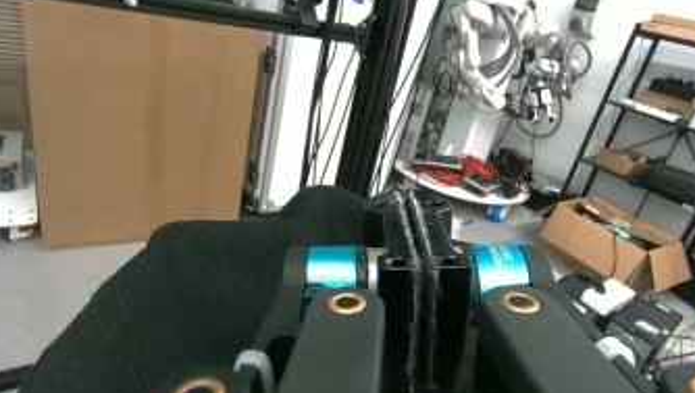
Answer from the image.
Tell me which of the spot at (x=435, y=154) and the spot at (x=229, y=30) sits nearer to the lens.
A) the spot at (x=229, y=30)
B) the spot at (x=435, y=154)
A
Tell me which of the spot at (x=186, y=152) and the spot at (x=594, y=30) sits nearer to the lens.
A) the spot at (x=186, y=152)
B) the spot at (x=594, y=30)
A
Tell me which of the spot at (x=606, y=77) and the spot at (x=440, y=306) sits nearer to the lens.
A) the spot at (x=606, y=77)
B) the spot at (x=440, y=306)
B
How far off is the spot at (x=361, y=100) from whoever took this picture?
A) 1.23 m
B) 0.86 m
C) 0.60 m
A
How far does the spot at (x=229, y=30) sit from the spot at (x=594, y=30)?
A) 1.32 m
B) 2.37 m
C) 4.25 m
D) 7.62 m
B
how far the spot at (x=440, y=306) from the spot at (x=361, y=100)
A) 1.17 m
B) 1.91 m
C) 0.72 m
A
Based on this photo, what's the distance between the spot at (x=435, y=154) and the spot at (x=606, y=77)?
A) 0.73 m
B) 1.86 m
C) 1.16 m
D) 2.98 m
C
